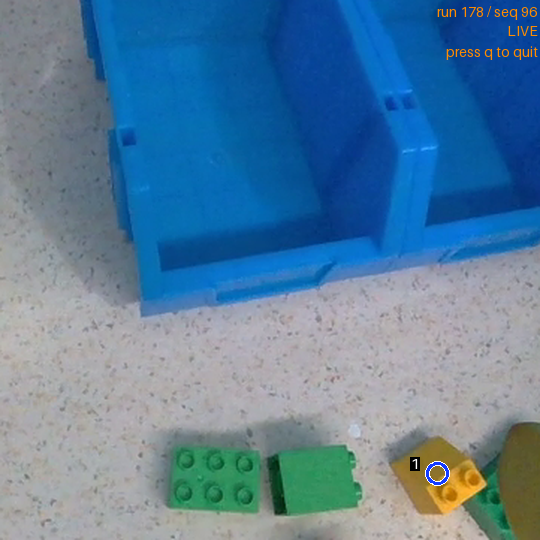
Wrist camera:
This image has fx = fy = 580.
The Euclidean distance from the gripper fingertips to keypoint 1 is 27.4 centimeters.
